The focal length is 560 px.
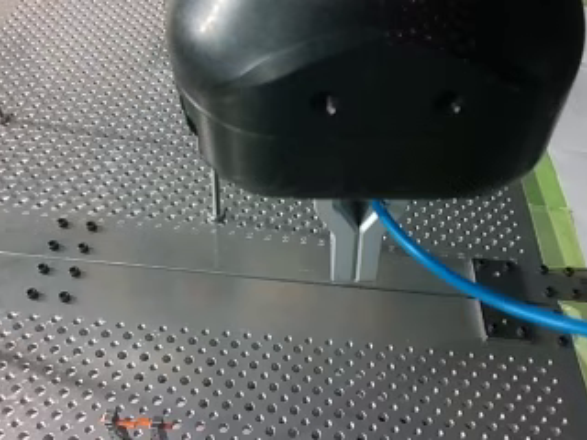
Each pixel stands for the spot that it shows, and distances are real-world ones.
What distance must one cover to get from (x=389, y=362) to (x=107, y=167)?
391 mm

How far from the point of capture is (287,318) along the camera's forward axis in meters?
0.555

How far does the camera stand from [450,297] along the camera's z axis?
589 millimetres

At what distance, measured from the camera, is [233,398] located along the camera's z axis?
49.7 centimetres

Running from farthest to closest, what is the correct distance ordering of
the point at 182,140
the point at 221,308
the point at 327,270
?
the point at 182,140 > the point at 327,270 > the point at 221,308

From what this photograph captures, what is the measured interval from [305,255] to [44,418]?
0.947ft

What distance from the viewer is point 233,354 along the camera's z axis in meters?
0.525

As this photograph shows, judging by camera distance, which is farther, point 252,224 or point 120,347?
point 252,224

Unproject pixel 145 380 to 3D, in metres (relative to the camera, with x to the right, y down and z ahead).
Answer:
(-0.132, 0.144, 0.501)

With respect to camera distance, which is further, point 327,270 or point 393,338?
point 327,270

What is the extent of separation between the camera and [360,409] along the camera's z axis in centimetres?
50.1

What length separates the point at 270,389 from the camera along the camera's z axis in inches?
20.06

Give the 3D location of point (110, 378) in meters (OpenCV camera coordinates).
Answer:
(-0.162, 0.141, 0.499)

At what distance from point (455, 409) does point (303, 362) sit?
14.7cm

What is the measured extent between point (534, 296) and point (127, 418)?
43.3 cm

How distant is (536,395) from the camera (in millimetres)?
526

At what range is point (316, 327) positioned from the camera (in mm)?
551

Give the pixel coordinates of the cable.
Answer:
(512, 307)
